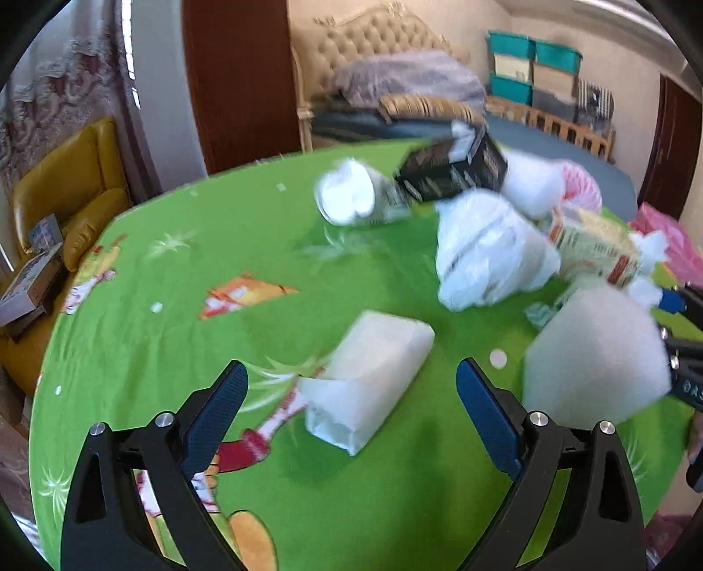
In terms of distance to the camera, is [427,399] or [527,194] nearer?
[427,399]

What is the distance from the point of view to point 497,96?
2.360 meters

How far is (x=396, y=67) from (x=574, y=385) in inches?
73.87

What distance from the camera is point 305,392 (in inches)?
4.03

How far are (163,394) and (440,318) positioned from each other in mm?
180

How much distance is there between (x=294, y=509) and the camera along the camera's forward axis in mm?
90

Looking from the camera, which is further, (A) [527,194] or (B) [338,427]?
(A) [527,194]

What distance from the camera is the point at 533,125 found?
7.210 ft

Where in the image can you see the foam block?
(592, 360)

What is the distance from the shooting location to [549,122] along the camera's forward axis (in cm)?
198.7

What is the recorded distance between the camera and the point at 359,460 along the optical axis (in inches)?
4.21

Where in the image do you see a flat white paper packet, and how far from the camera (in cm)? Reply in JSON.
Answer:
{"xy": [369, 386], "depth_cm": 10.3}

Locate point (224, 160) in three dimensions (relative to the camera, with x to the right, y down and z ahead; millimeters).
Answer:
(-331, -334, 580)

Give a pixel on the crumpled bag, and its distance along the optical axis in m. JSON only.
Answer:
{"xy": [487, 254], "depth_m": 0.138}

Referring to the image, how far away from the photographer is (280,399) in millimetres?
129

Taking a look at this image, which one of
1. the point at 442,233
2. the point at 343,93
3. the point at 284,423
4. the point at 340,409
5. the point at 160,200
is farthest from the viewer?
the point at 343,93

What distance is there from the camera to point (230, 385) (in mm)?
92

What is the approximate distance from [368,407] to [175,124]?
147.4 centimetres

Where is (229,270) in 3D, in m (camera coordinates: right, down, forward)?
(-0.100, -0.016, 0.202)

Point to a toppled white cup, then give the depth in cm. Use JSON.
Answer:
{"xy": [352, 200], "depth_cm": 19.7}

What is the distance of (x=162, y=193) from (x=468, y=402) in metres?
1.601
